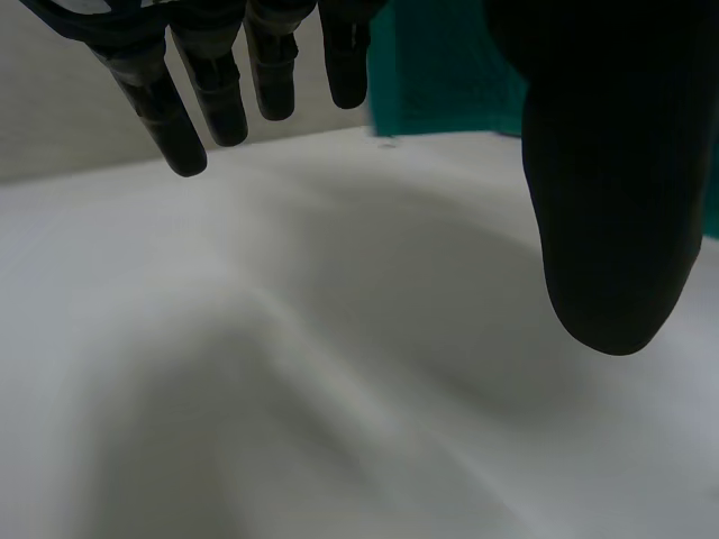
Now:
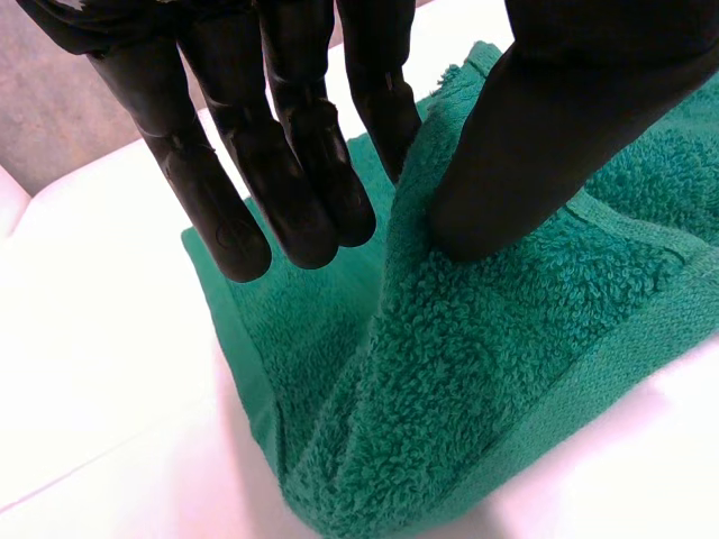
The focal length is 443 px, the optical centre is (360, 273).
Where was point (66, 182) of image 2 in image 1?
out of view
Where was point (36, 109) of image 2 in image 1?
out of view
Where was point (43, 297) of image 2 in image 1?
out of view
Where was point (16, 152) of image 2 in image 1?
out of view
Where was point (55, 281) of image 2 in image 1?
out of view
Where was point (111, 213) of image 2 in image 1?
out of view
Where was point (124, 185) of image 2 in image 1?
out of view
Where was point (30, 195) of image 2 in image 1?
out of view
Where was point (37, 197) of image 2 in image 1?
out of view
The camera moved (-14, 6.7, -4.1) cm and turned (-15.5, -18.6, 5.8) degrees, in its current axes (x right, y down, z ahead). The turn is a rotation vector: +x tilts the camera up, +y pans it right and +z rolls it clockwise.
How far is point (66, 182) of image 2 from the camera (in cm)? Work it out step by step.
Match in image 1: out of view, so can't triangulate
Depth by eye ≈ 57.6 cm
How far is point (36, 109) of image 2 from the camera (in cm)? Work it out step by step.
Match in image 1: out of view, so can't triangulate
Depth by eye ≈ 56.0 cm
